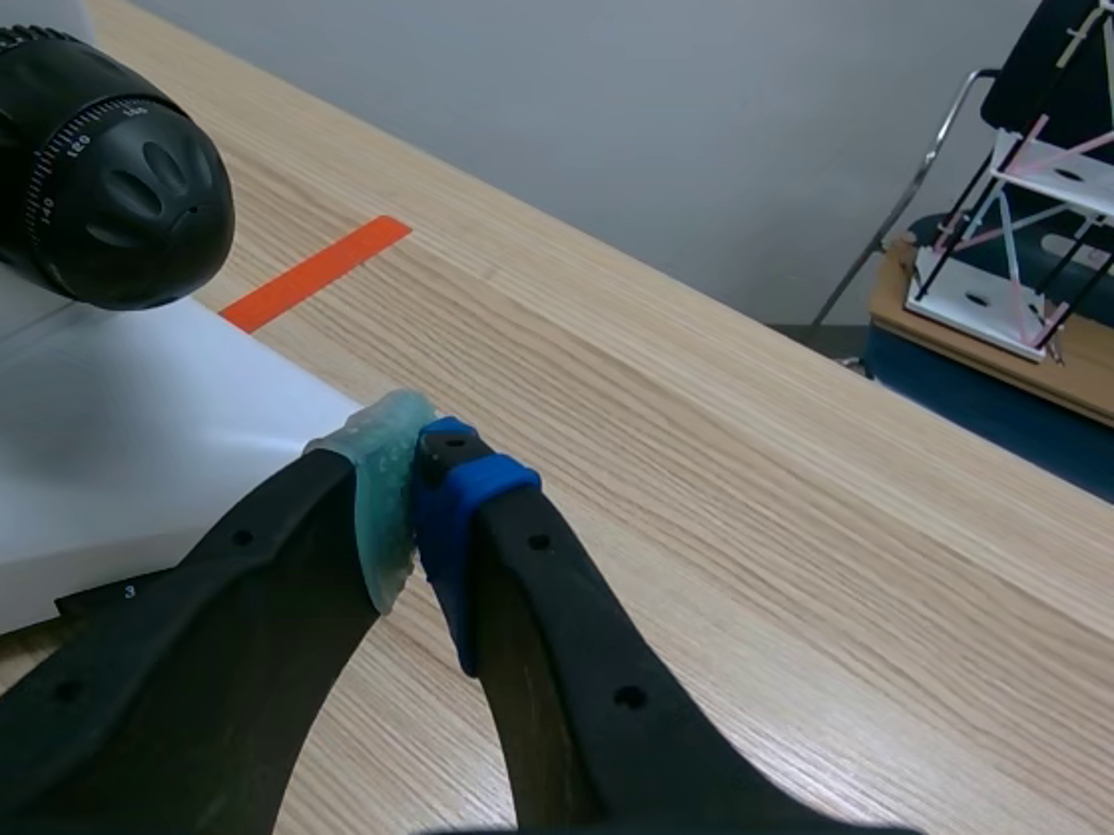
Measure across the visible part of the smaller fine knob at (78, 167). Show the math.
Physical span: about 5.1 cm
Endpoints: (12, 270), (137, 76)
Span in pixels = sqrt((137 - 12)^2 + (270 - 76)^2) = 231 px
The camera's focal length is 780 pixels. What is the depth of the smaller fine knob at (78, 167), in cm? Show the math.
Depth = focal length * physical span / span in pixels = 780 * 5.1 / 231 = 17.2 cm
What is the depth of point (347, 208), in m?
0.40
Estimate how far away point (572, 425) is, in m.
0.32
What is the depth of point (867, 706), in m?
0.25
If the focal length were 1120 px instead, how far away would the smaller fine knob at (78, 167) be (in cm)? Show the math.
Depth = focal length * physical span / span in pixels = 1120 * 5.1 / 231 = 24.7 cm
